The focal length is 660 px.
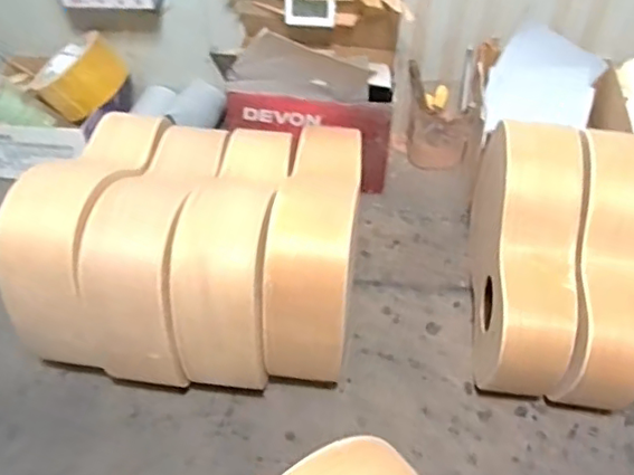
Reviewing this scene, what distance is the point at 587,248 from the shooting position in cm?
59.5

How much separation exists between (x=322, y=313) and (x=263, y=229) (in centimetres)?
8.9

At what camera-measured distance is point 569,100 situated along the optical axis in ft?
2.668

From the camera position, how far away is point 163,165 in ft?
2.217

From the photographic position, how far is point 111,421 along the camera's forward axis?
669mm

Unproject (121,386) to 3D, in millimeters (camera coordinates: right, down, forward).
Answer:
(-200, 153, 691)

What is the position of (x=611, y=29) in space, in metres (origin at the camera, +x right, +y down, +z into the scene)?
(0.345, -0.244, 0.752)

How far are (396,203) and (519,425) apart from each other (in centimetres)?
31.1

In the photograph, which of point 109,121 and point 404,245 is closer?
point 109,121

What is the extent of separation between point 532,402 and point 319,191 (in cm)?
31.5

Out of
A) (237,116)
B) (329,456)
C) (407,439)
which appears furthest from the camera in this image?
(237,116)

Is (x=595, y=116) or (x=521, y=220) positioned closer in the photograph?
(x=521, y=220)

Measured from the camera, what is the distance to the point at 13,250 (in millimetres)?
563

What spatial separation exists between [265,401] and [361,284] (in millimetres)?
173

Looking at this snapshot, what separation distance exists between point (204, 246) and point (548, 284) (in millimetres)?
306

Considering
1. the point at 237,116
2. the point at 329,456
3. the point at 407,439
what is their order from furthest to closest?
the point at 237,116, the point at 407,439, the point at 329,456

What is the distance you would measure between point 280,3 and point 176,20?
15.2cm

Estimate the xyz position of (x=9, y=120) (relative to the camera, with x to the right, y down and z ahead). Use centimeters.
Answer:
(-36.9, -14.1, 81.5)

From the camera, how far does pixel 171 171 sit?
67.1 centimetres

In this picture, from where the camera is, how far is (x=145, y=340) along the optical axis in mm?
590

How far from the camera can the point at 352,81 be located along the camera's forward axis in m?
0.716

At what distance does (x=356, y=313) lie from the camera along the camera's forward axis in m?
0.735

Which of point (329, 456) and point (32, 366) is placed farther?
point (32, 366)
